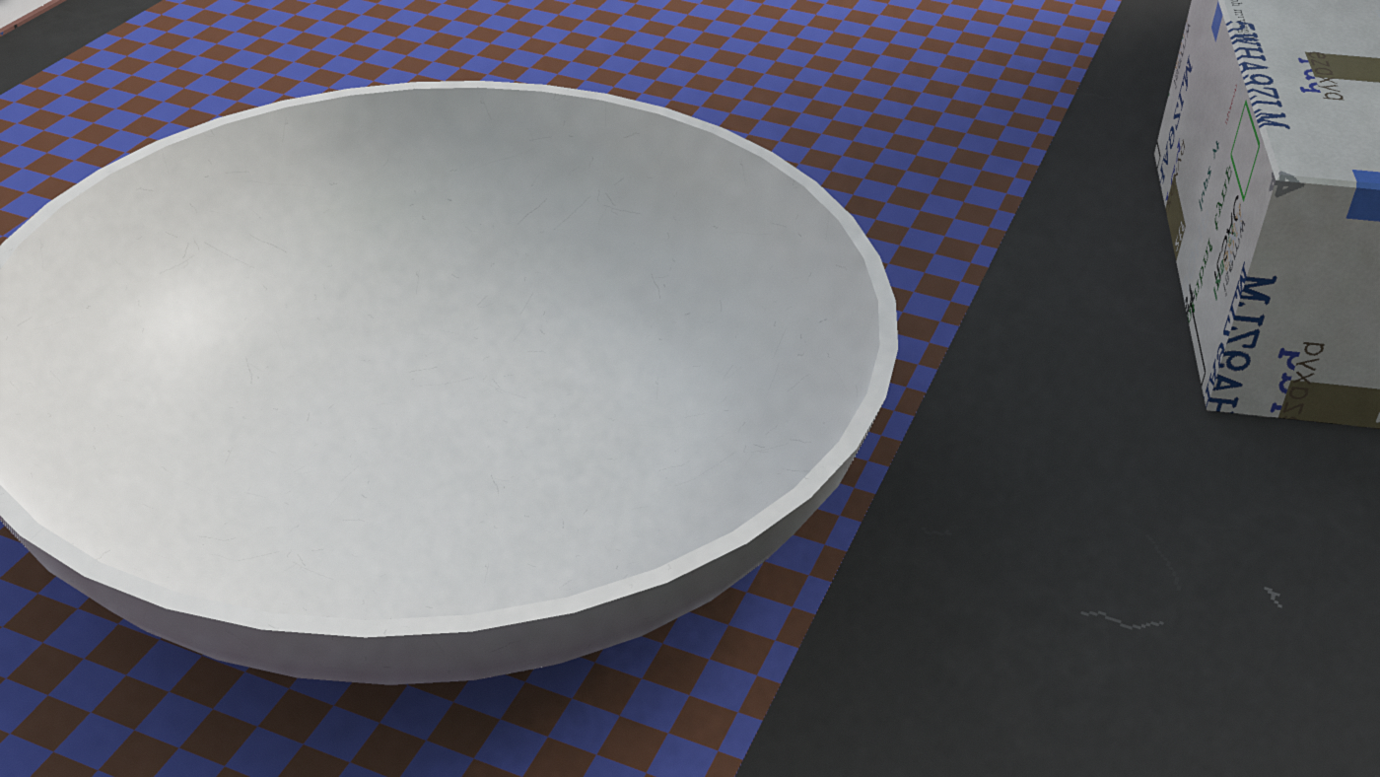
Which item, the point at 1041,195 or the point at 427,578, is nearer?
the point at 427,578

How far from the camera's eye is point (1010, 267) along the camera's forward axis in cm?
34.6

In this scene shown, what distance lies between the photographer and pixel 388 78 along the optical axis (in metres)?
0.409

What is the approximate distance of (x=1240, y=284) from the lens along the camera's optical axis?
0.952ft

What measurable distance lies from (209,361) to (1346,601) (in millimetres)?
211

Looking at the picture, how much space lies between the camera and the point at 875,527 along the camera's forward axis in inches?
10.94

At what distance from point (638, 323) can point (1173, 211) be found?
0.134m

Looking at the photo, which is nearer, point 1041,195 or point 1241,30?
point 1241,30

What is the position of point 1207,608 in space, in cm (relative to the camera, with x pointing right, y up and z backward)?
(8.9, -3.8, -26.4)

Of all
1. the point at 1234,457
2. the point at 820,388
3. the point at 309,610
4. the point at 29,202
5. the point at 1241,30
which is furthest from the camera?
the point at 29,202

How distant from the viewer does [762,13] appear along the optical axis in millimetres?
448

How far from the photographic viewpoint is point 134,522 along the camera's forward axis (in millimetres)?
255

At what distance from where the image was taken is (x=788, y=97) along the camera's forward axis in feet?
1.336

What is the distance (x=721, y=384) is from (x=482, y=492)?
5.0cm

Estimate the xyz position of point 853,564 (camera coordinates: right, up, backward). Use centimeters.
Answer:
(2.9, -3.1, -27.0)

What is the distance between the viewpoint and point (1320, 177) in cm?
27.3

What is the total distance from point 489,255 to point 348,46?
0.436 feet

